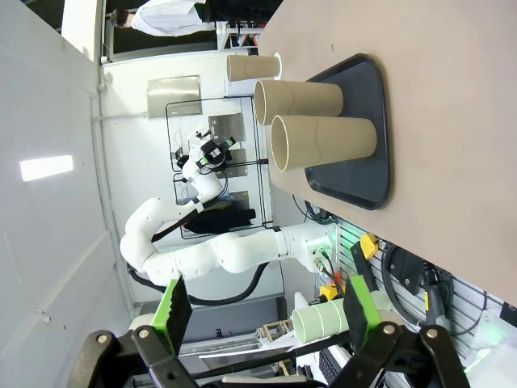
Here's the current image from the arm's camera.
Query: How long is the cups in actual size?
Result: 17.5 cm
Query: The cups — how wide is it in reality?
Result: 7.3 cm
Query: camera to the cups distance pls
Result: 41.4 cm
